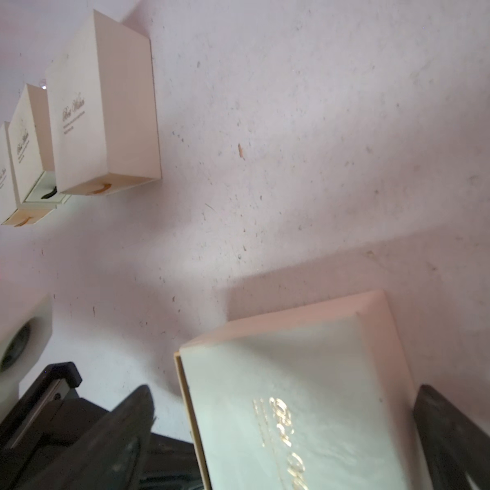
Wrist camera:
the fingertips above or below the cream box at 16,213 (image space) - below
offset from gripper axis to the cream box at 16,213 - left 0.313 metres and down 0.024 metres
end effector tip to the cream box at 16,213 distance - 0.393 metres
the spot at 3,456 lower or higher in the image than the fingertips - lower
